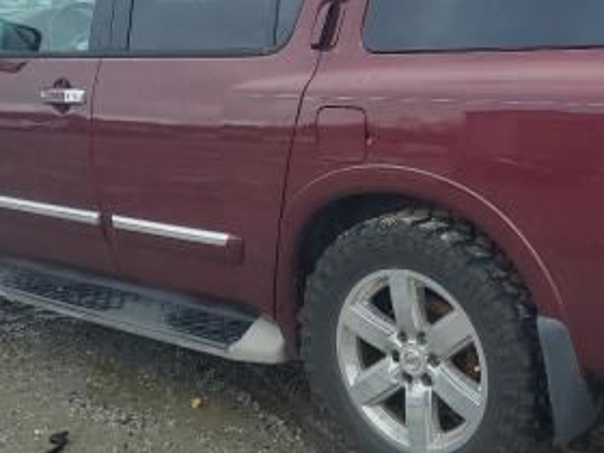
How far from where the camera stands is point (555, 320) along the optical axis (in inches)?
111

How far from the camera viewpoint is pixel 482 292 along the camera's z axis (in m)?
2.93

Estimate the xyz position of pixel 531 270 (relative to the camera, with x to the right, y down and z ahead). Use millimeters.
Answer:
(585, 113, 2836)

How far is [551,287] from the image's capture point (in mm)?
2807

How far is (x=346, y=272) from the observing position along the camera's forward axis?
323 cm

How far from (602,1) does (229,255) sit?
4.82 ft

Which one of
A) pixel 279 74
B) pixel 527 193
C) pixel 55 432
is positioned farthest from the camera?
pixel 55 432

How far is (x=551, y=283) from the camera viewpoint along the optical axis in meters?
2.80

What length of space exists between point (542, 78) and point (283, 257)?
1059mm

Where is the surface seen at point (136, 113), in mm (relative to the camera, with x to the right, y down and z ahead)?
(-542, -376, 3759)

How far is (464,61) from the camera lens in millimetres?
2918

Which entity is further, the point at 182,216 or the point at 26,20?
the point at 26,20

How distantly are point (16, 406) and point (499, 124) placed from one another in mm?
2270

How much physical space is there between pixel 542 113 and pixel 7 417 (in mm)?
2354

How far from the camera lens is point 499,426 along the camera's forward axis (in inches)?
118

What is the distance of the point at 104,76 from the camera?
3.90m

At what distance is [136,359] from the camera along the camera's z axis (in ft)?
15.1

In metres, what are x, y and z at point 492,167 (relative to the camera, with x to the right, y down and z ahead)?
(0.49, -0.15, 2.83)

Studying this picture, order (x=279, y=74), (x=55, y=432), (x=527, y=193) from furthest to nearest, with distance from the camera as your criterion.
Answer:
(x=55, y=432)
(x=279, y=74)
(x=527, y=193)

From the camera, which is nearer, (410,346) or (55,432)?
(410,346)

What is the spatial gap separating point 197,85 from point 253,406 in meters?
1.18

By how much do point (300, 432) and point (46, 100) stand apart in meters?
1.49
